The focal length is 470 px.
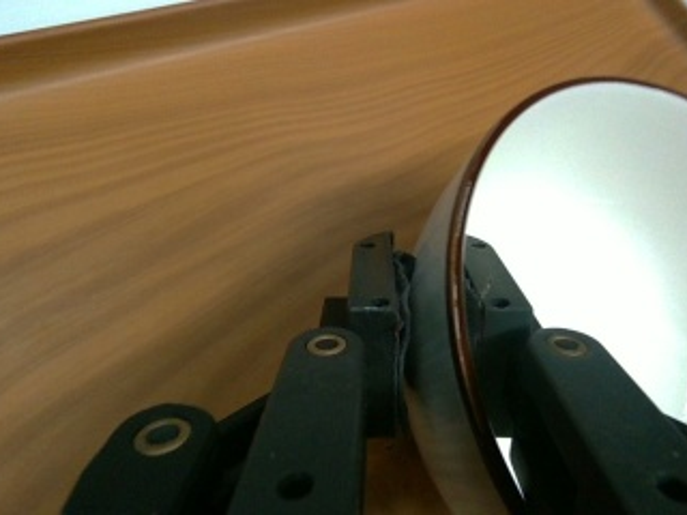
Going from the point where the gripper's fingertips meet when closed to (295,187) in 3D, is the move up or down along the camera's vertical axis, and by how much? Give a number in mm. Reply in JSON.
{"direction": "up", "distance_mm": 23}

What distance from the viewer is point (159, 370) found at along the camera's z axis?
115mm

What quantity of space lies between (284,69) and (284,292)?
0.079 m

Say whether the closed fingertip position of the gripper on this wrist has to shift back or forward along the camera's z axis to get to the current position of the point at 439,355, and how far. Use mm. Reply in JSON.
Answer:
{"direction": "back", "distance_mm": 31}

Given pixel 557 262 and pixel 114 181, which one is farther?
pixel 557 262

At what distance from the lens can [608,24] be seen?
0.220 m

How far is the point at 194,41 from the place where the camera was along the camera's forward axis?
0.495 feet

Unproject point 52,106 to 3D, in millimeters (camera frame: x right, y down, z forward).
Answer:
(-80, -42, 134)

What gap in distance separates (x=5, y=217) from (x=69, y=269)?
20mm

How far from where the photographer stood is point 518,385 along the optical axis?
0.240 ft

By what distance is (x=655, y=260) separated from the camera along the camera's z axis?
15.5cm

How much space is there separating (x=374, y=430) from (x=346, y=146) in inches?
3.95

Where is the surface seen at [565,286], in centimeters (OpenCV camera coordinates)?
(7.5, 1.0, 15.2)

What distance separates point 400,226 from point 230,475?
98 mm

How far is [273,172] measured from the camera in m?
0.143

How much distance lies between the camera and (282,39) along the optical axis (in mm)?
163

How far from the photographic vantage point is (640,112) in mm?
118

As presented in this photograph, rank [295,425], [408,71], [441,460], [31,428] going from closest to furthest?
1. [295,425]
2. [441,460]
3. [31,428]
4. [408,71]

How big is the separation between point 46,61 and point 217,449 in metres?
0.124

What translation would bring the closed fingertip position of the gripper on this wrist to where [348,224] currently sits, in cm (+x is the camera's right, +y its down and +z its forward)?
(-1.6, -1.2, 3.3)

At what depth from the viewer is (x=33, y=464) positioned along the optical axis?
10.3 centimetres

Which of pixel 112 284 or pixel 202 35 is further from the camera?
pixel 202 35

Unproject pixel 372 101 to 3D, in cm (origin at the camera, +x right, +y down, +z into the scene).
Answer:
(1.0, -5.5, 16.4)

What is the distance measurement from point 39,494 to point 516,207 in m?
0.141

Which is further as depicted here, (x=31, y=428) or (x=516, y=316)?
(x=31, y=428)

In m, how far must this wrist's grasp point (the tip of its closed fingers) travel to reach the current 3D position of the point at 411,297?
0.018

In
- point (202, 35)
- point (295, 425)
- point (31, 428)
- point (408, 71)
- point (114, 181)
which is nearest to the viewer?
point (295, 425)
